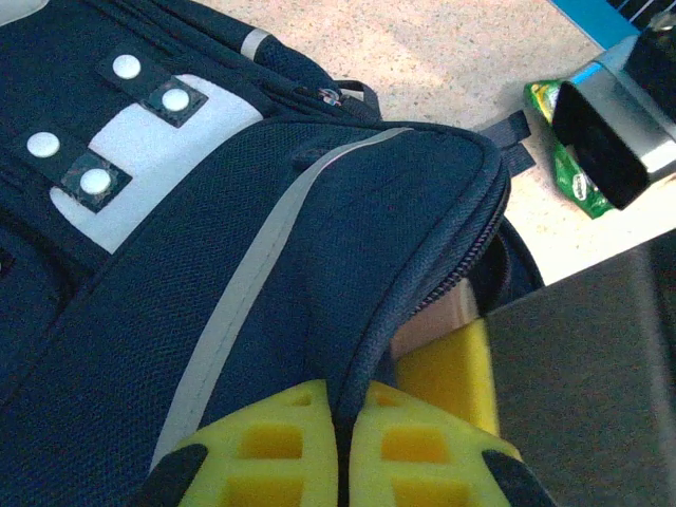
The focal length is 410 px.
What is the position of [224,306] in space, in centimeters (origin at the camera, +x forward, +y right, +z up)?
(13.3, -3.7, -1.7)

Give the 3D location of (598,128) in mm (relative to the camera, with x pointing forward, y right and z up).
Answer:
(132, 85, 40)

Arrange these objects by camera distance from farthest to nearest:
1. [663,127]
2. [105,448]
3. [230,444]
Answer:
[105,448] → [663,127] → [230,444]

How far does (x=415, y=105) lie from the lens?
0.362 meters

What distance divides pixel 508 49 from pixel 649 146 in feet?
1.112

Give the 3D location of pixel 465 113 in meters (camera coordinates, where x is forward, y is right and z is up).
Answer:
(0.368, 0.115, 0.125)

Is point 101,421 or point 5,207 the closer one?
point 101,421

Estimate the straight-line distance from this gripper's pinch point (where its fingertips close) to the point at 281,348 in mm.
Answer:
28

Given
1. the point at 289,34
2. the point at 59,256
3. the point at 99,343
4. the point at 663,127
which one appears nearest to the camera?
the point at 663,127

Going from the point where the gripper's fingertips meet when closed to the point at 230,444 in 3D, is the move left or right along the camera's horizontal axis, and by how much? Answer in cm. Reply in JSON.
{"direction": "left", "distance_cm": 1.8}

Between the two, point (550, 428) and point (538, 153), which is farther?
point (538, 153)

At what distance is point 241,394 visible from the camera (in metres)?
0.115

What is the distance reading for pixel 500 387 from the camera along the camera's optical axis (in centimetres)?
9.3

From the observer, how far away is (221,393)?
0.388ft

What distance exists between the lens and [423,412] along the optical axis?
7.4 centimetres

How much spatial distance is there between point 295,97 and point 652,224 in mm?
338

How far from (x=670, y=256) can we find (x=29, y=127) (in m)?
0.267

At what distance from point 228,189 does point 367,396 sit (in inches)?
4.59

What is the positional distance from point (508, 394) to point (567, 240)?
301mm

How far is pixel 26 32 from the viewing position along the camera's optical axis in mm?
239

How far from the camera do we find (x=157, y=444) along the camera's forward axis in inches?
4.95

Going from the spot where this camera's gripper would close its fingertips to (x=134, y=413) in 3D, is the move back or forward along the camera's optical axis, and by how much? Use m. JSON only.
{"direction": "forward", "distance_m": 0.040}

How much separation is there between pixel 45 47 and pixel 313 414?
27.4 cm

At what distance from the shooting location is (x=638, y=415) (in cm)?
7.8

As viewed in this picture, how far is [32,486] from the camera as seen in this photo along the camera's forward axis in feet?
0.441

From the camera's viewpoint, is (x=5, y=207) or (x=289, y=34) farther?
(x=289, y=34)

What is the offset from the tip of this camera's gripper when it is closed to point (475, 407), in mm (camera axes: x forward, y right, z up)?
(1, 30, -1)
